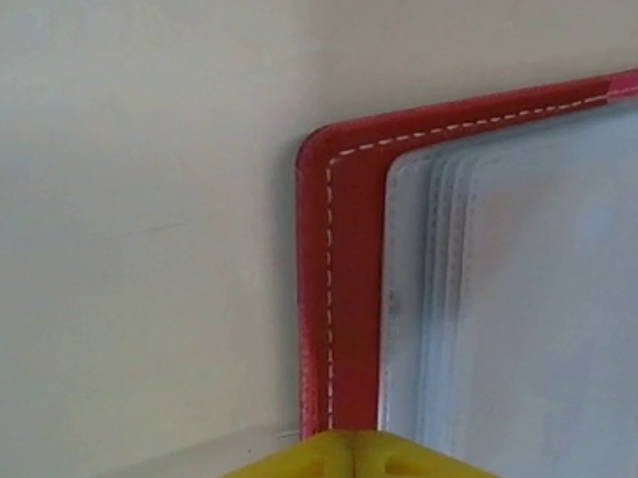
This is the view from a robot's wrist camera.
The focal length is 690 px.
The spot at (280, 0) lies at roughly 78 millimeters from the camera.
The camera sees the spot at (236, 218) at a depth of 86 millimeters.
From the spot at (580, 137) to the spot at (238, 426) it is 65 millimeters.
The spot at (243, 359) sits 95 millimeters from the camera.
The camera's distance to the spot at (424, 181) comes out to 89 millimeters.
As the crow flies, the spot at (236, 218) to the spot at (280, 0) is 27 millimeters.
The spot at (238, 426) appears at a camera distance of 99 millimeters.
